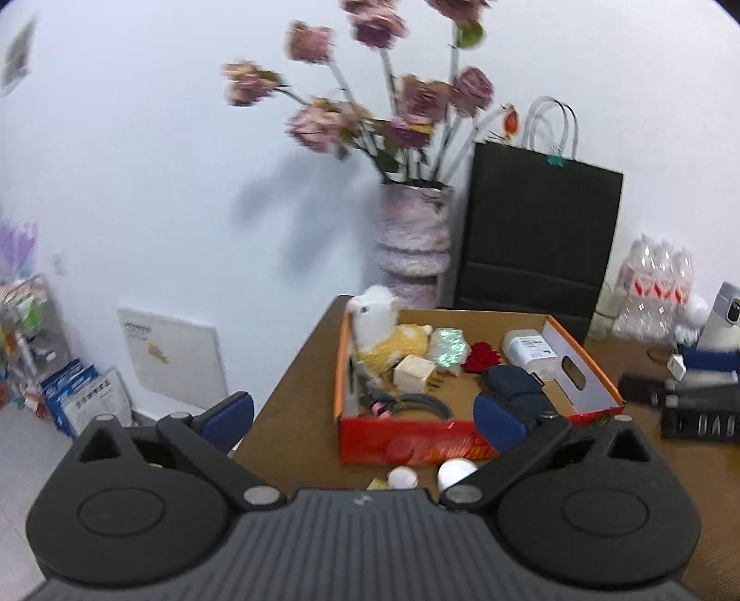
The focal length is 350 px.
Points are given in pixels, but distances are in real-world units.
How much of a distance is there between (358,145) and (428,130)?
0.383 feet

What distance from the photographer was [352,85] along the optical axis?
0.555 m

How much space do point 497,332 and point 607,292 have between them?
1.032ft

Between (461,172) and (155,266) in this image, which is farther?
(155,266)

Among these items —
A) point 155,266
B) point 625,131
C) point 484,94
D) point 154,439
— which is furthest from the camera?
point 155,266

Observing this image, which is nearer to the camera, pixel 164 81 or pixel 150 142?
pixel 164 81

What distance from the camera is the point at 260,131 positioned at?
24.59 inches

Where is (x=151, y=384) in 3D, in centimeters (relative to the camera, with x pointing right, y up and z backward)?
(-77.0, -26.8, -105.1)

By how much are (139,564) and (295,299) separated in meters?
0.756

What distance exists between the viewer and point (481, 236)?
0.523 metres

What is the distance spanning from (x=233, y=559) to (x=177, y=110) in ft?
2.907

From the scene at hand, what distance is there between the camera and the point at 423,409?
1.348ft

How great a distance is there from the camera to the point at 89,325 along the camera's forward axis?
3.360 feet

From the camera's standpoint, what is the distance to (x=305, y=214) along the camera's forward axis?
686mm

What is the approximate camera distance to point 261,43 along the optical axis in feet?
1.753

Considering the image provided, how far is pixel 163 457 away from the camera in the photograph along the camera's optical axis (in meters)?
0.080

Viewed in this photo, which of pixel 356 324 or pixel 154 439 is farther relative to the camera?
pixel 356 324

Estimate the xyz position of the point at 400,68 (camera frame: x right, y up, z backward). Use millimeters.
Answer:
(63, 442, -519)

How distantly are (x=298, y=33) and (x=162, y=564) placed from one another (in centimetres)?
51.1

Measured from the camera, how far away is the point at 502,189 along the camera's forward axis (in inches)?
19.28

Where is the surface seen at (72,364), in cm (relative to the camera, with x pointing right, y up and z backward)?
(-127.7, -23.9, -109.0)

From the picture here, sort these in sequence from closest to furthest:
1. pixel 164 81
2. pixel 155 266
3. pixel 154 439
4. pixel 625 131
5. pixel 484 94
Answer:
1. pixel 154 439
2. pixel 484 94
3. pixel 625 131
4. pixel 164 81
5. pixel 155 266

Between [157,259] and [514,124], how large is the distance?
88.7 cm
